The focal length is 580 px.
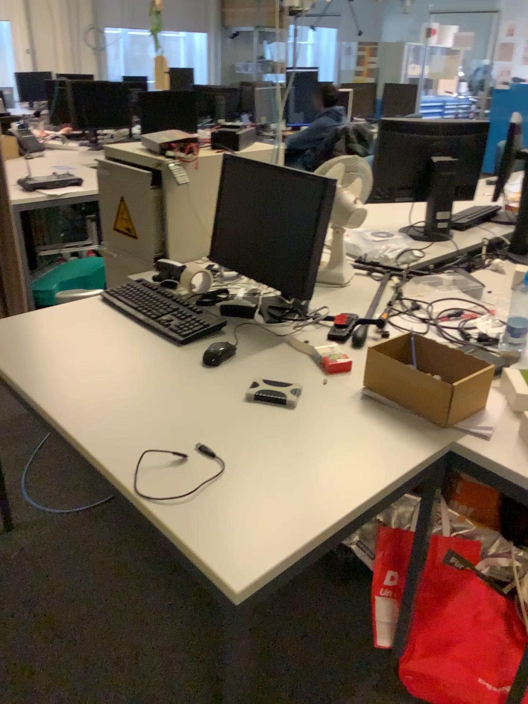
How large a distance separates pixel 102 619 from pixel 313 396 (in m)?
0.91

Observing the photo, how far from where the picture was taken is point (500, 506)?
1.74 m

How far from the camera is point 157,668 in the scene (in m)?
1.52

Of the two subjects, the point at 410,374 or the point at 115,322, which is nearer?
the point at 410,374

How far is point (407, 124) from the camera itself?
2.57m

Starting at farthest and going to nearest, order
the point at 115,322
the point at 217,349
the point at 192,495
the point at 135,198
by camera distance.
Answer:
the point at 135,198 > the point at 115,322 > the point at 217,349 > the point at 192,495

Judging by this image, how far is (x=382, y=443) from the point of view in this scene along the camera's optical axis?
121cm

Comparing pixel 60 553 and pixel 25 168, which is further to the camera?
pixel 25 168

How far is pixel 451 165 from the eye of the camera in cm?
256

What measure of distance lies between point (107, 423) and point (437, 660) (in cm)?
104

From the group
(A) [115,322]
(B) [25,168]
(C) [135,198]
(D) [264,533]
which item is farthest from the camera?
(B) [25,168]

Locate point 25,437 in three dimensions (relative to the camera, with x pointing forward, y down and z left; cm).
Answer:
(239, 38, 98)

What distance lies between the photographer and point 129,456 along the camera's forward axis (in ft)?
3.75

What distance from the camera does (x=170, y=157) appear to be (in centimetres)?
213

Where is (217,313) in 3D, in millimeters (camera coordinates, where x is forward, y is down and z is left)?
(1764, -93, 138)

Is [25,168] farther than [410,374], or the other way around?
[25,168]

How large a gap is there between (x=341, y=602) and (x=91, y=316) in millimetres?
1121

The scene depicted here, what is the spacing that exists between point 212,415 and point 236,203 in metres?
0.79

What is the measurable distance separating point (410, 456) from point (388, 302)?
854 millimetres

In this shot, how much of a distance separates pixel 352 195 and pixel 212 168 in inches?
20.3

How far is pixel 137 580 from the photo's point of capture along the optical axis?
1775 millimetres

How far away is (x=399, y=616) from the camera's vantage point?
1497 millimetres

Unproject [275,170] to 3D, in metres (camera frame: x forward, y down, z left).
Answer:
(1.68, -0.50, -0.03)
